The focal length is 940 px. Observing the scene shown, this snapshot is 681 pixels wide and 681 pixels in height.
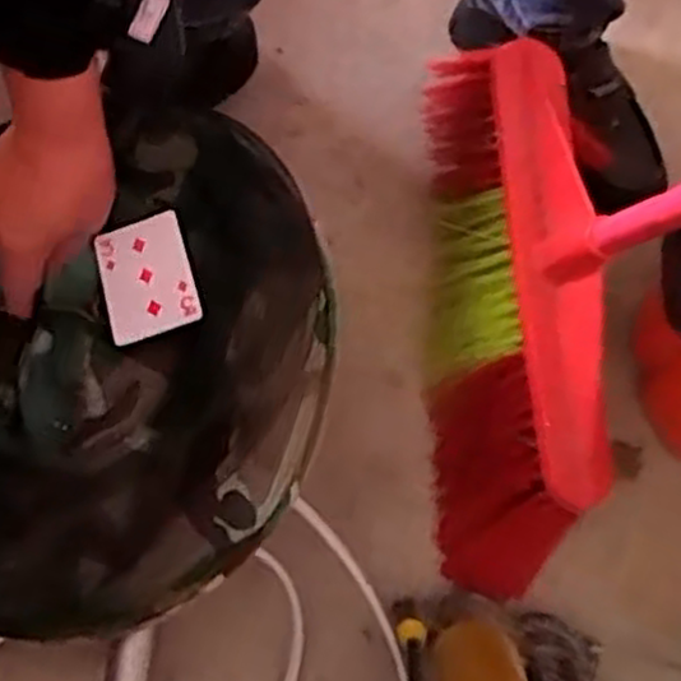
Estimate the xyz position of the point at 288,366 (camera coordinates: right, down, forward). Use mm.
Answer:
(-32, 14, 556)

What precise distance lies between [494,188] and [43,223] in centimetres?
33.7

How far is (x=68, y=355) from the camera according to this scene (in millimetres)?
560

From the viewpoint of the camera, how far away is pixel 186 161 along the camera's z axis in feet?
2.004

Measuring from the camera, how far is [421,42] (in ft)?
2.807

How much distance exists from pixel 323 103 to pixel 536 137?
21.8 cm

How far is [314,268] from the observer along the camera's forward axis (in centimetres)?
56.8

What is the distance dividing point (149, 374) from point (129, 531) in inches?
3.64

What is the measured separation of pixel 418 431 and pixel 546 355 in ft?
0.378

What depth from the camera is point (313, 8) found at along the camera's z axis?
0.838 metres

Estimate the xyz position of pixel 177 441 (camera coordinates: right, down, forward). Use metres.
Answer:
(-0.097, 0.059, 0.551)

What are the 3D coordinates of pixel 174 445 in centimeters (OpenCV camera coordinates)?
(-9.9, 6.1, 55.1)

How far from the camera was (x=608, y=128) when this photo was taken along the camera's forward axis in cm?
77.2

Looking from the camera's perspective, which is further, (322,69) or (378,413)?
(322,69)

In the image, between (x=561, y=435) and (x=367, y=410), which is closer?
(x=561, y=435)

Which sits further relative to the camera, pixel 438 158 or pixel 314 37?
pixel 314 37

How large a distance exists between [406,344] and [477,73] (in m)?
0.223

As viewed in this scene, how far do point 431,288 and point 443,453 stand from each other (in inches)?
4.98

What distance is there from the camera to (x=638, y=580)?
0.694m

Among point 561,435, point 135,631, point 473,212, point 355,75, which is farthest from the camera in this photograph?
point 355,75

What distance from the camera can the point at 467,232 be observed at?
71.5 cm

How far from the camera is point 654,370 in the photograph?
0.699 m

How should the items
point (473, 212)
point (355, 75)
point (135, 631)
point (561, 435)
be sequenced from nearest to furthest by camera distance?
1. point (135, 631)
2. point (561, 435)
3. point (473, 212)
4. point (355, 75)
